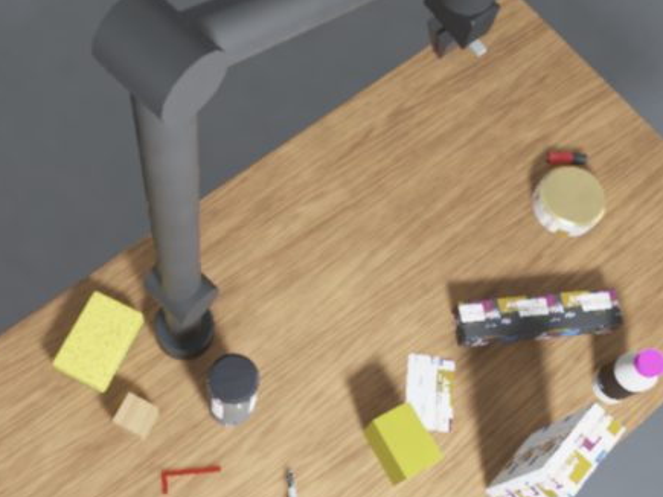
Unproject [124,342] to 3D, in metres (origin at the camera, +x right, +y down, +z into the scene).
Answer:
(-0.235, 0.106, 0.990)

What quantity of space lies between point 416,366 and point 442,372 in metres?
0.031

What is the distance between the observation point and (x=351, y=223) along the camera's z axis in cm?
111.8

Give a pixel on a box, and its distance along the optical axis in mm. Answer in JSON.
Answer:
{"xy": [555, 459], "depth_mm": 855}

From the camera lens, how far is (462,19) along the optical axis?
0.922 m

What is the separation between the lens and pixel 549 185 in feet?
3.719

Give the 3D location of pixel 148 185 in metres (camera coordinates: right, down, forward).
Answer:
(-0.132, -0.046, 0.633)

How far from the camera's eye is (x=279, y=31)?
56.1cm

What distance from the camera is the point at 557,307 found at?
1072 millimetres

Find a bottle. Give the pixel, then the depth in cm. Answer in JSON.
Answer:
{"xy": [628, 375], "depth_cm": 100.1}

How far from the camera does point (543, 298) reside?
42.29 inches

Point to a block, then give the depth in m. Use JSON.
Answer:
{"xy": [401, 444], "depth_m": 0.951}

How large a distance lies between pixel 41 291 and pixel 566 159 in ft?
3.844

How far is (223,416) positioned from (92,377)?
155 mm

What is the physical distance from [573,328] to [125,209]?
46.38 inches

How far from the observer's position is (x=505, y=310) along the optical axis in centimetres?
106.2

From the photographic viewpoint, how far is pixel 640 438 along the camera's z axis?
6.317 feet

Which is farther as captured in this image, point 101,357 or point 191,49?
point 101,357
